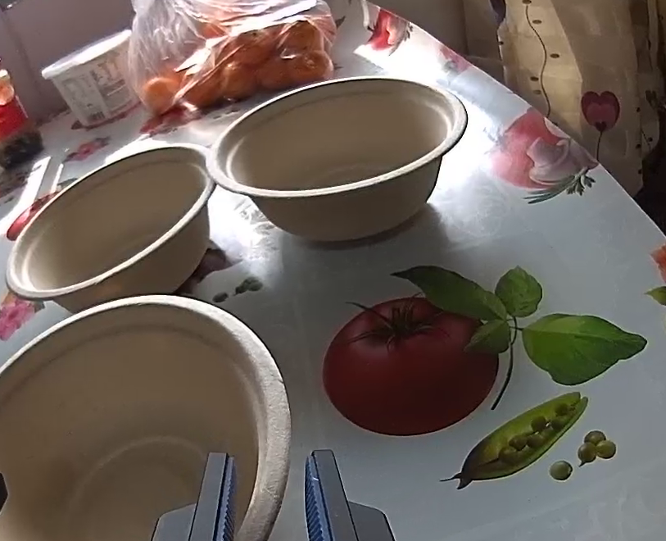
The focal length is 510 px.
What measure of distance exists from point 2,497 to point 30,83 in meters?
0.759

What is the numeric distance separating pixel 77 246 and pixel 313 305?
0.532 ft

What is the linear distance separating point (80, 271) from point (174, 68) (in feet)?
0.913

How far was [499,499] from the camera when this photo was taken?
144 mm

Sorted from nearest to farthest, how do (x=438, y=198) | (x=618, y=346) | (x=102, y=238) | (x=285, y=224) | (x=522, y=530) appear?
(x=522, y=530) < (x=618, y=346) < (x=285, y=224) < (x=438, y=198) < (x=102, y=238)

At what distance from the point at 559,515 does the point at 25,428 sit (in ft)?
0.635

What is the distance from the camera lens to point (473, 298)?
21.3 cm

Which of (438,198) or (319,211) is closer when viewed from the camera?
(319,211)

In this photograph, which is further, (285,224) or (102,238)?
(102,238)

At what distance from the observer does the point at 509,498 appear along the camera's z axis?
14.4cm

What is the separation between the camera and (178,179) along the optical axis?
287mm

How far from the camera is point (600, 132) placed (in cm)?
45.7

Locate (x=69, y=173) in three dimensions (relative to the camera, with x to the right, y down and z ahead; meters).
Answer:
(-0.253, -0.102, 0.440)

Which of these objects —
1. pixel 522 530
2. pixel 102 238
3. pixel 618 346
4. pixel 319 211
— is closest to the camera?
pixel 522 530

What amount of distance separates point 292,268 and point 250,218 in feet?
0.194

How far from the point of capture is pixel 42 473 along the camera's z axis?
0.158 metres

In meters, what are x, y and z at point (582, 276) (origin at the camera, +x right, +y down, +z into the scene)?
(0.113, 0.000, 0.209)

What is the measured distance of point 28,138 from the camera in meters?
0.525

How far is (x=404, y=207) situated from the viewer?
22.9 cm

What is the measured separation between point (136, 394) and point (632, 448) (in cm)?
18.3

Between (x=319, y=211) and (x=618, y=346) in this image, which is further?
(x=319, y=211)

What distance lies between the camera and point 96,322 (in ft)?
0.567

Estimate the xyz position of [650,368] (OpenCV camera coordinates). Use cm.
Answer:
(12.6, 3.3, 16.7)
